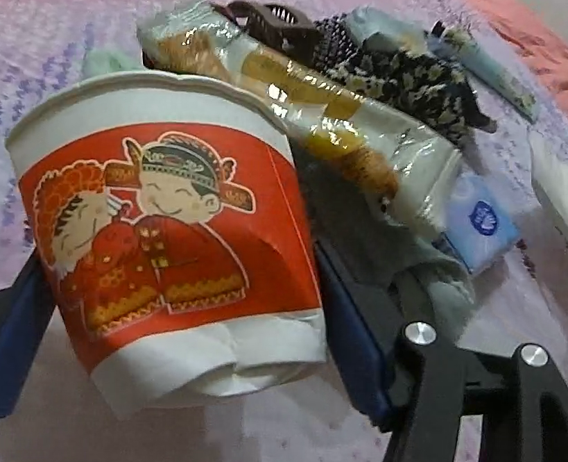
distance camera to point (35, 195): 91 mm.
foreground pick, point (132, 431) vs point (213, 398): Point (213, 398).
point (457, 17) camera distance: 391 mm.
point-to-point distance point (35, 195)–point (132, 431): 93 mm.
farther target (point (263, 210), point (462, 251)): Point (462, 251).
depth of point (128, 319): 83 mm.
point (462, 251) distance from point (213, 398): 145 mm.
